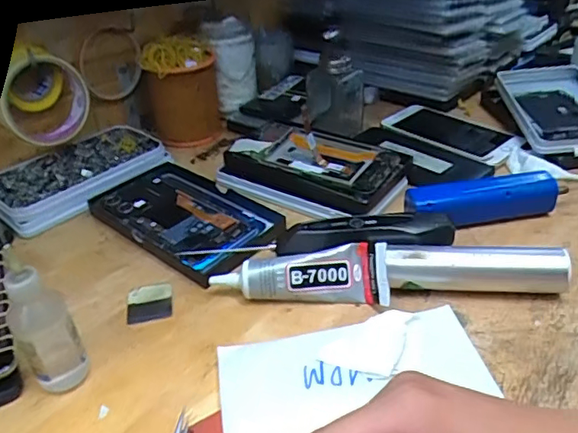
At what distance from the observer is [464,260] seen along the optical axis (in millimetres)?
399

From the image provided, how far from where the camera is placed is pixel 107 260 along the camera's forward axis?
1.547 ft

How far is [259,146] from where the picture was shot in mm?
548

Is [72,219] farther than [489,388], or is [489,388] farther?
[72,219]

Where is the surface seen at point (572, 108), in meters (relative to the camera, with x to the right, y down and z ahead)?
(0.317, -0.121, 0.590)

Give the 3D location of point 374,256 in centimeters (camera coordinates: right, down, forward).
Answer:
(6.2, 2.9, 38.6)

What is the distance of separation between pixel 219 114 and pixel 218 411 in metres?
0.445

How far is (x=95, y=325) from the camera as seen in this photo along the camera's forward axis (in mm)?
400

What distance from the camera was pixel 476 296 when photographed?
1.312ft

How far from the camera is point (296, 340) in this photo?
370mm

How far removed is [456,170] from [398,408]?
1.240ft

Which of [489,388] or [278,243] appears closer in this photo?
[489,388]

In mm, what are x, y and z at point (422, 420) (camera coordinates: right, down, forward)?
(57, 87, 225)

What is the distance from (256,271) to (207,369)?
82 millimetres

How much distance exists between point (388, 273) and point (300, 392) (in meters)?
0.119

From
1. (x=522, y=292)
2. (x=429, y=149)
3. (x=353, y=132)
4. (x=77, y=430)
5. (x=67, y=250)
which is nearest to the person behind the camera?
(x=77, y=430)

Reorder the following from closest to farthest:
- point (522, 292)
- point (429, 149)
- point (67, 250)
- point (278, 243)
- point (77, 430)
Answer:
point (77, 430)
point (522, 292)
point (278, 243)
point (67, 250)
point (429, 149)

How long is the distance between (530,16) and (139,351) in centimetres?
67.7

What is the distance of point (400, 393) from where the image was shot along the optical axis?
23.5 centimetres

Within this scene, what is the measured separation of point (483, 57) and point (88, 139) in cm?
52.9

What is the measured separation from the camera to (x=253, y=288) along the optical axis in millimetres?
405

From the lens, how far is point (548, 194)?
47.7 cm

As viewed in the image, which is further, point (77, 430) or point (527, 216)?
point (527, 216)
